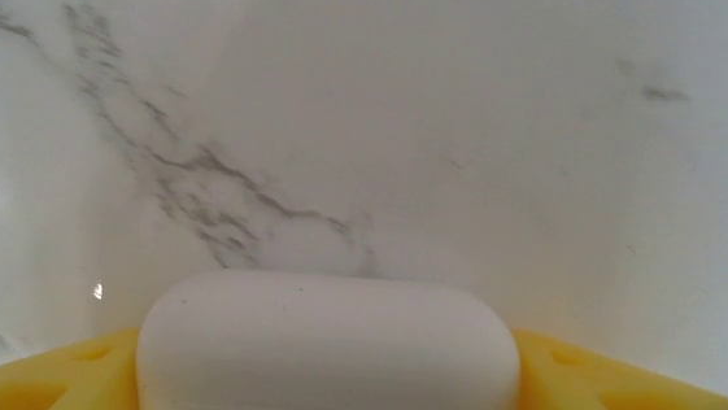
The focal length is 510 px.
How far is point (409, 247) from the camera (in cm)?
8.5
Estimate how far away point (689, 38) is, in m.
0.074
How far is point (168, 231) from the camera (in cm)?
8.5
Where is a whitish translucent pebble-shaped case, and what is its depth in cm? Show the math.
Position in the image: (300, 393)
Opposite edges: (140, 392), (517, 392)
Apparent span = 517 − 140 = 377 px
Physical span ≈ 5.5 cm
Distance = focal length × physical span / apparent span = 510 × 5.5 / 377 = 7.4 cm
